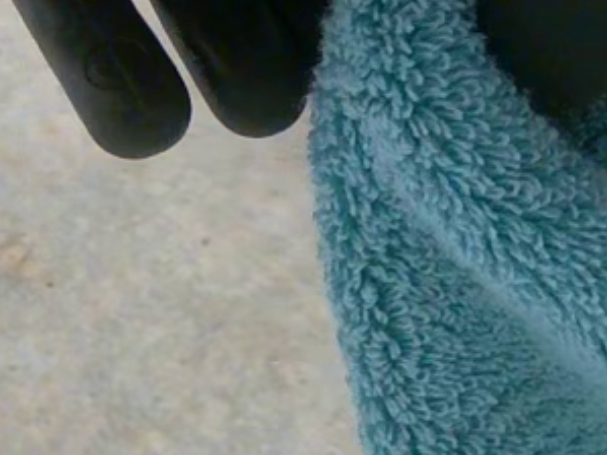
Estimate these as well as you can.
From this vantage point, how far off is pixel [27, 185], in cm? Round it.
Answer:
Approximately 64cm.
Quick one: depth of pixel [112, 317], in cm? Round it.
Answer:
Approximately 64cm.
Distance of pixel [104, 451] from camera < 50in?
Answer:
Yes.
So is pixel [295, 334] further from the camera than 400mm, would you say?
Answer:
Yes.
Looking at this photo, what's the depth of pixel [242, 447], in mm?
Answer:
Approximately 654mm.
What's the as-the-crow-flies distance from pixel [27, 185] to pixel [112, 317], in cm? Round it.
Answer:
Approximately 12cm.
